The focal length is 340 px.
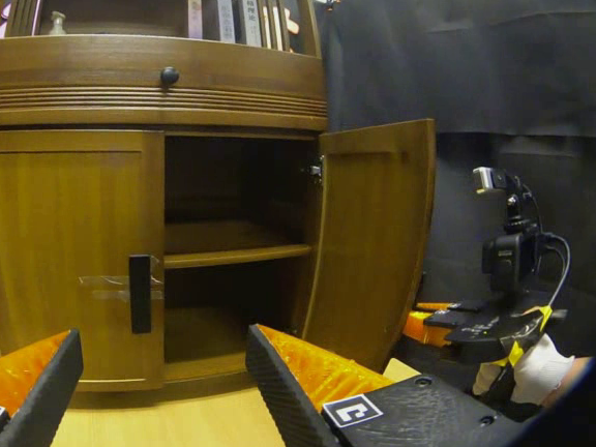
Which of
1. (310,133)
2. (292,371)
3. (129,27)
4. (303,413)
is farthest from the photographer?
(129,27)

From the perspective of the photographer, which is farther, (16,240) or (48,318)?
(48,318)

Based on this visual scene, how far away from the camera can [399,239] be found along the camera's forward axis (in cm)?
42.0

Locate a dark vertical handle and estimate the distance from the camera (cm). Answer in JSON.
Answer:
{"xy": [140, 293], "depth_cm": 40.1}

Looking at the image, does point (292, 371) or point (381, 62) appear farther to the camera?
point (381, 62)

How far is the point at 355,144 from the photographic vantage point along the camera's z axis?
0.46 m

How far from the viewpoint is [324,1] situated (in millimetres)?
1144

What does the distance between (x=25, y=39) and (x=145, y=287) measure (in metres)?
0.41

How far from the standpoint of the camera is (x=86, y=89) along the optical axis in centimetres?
30.6

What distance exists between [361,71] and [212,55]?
95.4 centimetres

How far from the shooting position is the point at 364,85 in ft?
3.87

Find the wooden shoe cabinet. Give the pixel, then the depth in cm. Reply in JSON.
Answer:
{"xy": [149, 96], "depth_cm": 35.3}

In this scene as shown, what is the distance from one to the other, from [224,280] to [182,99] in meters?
0.61

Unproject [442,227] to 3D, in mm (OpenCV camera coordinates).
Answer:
(586, 31, 1239)

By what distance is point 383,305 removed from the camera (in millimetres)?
440

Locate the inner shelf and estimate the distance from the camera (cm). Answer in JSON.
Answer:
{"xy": [237, 255], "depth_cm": 49.3}

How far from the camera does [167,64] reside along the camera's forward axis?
0.36 metres

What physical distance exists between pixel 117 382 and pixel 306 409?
498 mm

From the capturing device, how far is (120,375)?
43.1cm

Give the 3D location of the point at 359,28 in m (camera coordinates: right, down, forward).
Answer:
(0.327, -0.839, 1.114)
